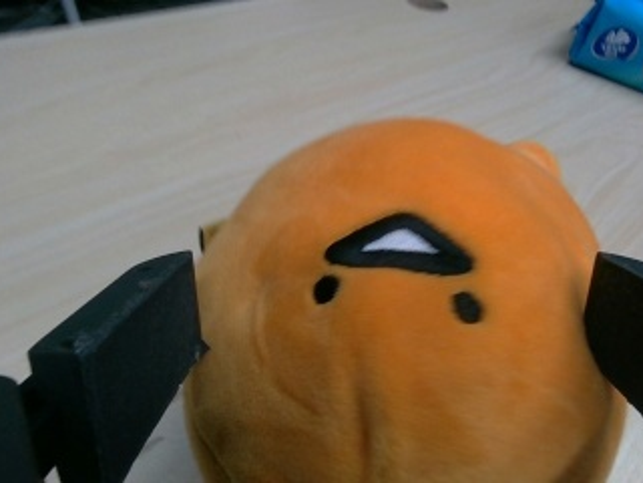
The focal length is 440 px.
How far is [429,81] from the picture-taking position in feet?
1.198

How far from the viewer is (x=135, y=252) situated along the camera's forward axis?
0.221 m

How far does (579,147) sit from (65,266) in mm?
340

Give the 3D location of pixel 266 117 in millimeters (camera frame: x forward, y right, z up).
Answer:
(309, -38, 86)

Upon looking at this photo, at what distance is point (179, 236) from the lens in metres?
0.230

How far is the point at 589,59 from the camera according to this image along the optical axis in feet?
1.288

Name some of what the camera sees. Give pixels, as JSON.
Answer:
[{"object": "plush", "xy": [398, 333]}]

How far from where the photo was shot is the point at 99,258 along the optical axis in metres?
0.218

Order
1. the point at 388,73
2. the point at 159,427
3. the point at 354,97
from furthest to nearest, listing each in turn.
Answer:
the point at 388,73, the point at 354,97, the point at 159,427

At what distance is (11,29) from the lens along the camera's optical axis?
5.781 ft

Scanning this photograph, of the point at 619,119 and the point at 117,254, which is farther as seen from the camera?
the point at 619,119

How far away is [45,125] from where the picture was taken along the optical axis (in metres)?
0.284

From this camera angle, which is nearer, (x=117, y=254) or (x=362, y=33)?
(x=117, y=254)

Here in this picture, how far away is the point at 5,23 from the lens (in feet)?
5.842

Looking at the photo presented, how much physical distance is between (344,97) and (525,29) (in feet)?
0.897

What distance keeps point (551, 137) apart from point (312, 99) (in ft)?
0.605

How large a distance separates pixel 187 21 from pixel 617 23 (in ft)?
1.265

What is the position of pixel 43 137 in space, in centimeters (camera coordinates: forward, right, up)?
(27.6, -16.8, 6.3)
